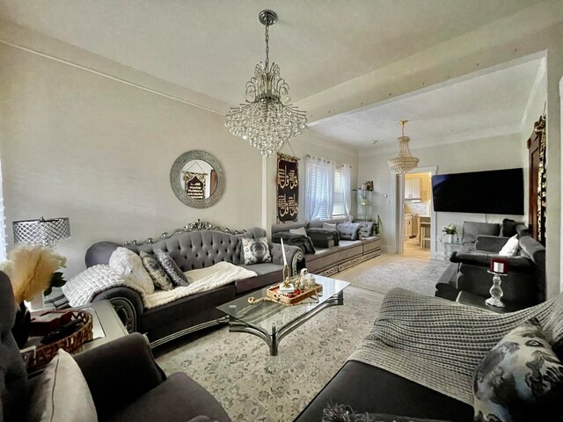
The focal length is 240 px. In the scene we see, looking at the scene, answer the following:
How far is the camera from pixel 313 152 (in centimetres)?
536

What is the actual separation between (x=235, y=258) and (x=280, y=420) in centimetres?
215

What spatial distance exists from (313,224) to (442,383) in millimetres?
4077

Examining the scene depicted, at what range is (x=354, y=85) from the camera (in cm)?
299

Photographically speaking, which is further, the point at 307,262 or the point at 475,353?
the point at 307,262

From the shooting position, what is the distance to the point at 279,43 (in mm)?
2264

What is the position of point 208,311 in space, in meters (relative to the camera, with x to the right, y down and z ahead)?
(-0.73, 1.01, 2.43)

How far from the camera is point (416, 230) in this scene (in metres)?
8.54

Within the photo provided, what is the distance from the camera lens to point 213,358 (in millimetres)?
2061

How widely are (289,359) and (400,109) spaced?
3.77 metres

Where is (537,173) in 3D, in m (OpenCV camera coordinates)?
(3.47, -0.51, 3.29)

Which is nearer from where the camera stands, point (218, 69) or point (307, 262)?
point (218, 69)

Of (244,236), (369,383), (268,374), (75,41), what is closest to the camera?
(369,383)

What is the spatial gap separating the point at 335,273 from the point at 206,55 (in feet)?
12.5

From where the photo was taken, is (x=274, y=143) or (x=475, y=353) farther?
(x=274, y=143)

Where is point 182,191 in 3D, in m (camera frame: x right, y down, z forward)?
(-1.29, -0.26, 3.17)

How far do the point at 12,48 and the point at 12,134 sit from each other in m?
0.72

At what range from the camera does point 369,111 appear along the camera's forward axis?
3867 mm

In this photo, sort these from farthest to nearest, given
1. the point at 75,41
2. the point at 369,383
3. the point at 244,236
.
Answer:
the point at 244,236, the point at 75,41, the point at 369,383

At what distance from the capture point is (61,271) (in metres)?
2.34

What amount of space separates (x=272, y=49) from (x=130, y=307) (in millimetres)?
2607

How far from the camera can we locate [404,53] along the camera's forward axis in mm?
2441

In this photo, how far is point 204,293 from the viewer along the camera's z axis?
2.41 m
